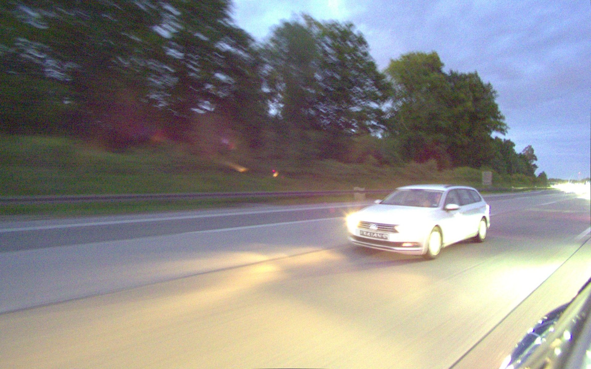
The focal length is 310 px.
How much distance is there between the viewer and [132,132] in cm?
2760

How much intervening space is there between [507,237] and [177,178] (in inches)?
711

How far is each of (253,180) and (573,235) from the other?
19.1 metres

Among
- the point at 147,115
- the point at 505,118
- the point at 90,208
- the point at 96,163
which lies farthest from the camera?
the point at 505,118

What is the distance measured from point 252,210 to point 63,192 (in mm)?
9444

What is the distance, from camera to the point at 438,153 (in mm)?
61974

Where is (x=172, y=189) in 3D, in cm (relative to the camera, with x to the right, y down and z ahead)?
(-750, 54, 1920)

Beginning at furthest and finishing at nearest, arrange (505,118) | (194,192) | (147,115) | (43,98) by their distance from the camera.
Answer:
(505,118)
(147,115)
(43,98)
(194,192)

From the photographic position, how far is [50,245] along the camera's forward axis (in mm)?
7042

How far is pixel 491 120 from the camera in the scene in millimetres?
65842

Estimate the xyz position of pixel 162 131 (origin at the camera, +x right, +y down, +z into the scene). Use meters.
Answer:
(-12.87, -4.80, 30.59)

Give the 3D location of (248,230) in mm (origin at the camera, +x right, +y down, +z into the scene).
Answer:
(-1316, 1461, 9381)

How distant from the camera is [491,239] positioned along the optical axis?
8196 millimetres

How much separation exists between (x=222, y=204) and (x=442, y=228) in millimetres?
13538

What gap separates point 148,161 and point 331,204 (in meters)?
12.5

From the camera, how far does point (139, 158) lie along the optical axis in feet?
65.3

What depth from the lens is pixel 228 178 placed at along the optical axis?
22.9 m

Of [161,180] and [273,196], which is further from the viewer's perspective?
[273,196]

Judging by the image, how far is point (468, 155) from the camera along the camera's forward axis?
69.2 meters

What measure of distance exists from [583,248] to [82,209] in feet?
54.9

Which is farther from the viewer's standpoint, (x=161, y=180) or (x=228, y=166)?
(x=228, y=166)

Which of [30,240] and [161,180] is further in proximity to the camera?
[161,180]

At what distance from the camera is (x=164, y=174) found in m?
20.2
